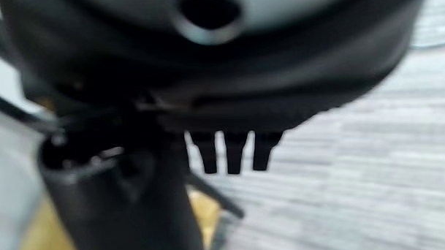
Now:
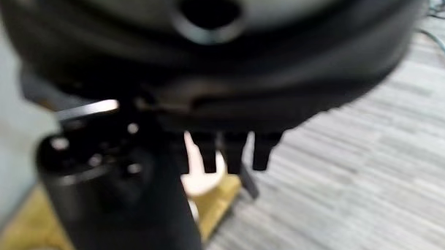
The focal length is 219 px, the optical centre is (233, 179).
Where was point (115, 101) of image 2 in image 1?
moved
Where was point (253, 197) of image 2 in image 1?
[240, 217]
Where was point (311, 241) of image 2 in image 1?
[310, 247]
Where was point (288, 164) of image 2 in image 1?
[265, 176]
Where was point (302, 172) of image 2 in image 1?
[281, 180]
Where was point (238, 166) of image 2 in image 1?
on the gripper
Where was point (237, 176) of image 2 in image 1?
[212, 198]
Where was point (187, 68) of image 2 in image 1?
on the gripper
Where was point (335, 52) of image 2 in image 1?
on the gripper
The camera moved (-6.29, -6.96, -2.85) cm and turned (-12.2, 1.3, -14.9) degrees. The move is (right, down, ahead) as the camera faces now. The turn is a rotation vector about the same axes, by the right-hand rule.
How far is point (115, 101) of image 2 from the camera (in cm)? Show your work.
Same point in image 1: it moved, so can't triangulate
Estimated depth ≈ 5.7 cm
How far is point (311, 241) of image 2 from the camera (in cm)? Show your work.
Same point in image 1: (310, 247)
Lens distortion: small
With the camera's turn undone = (310, 247) rotated by (12.2, -1.3, 14.9) degrees = (288, 214)
Disparity in y = 214 - 241 = -27 px
Pixels from centre = 214 - 179 = 35 px
Depth = (focal length × move down - pixels from centre × move ahead) / disparity = (219 × (-6.96) - 35 × (-2.85)) / (-27) = (-1524.24 - (-99.75)) / (-27) = -1424.49 / (-27) = 52.8 cm
